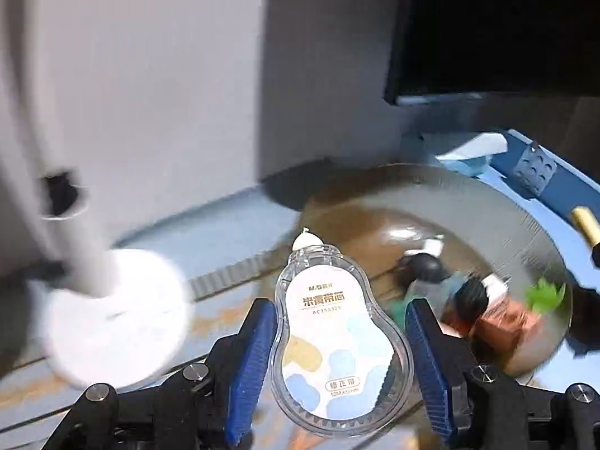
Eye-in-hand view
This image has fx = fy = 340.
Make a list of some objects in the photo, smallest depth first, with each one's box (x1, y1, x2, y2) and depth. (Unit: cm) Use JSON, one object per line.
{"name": "black round object", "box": [453, 274, 489, 324], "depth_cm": 28.5}
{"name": "black round object", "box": [394, 253, 451, 290], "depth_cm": 32.6}

